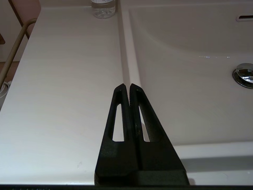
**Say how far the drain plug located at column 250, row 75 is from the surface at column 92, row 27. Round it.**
42 cm

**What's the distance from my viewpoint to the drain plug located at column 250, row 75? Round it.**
44 cm

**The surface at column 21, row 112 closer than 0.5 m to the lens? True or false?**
true

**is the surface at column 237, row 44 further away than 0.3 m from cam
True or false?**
true

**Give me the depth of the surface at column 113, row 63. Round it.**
38 cm

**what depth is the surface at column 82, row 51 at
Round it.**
41 cm

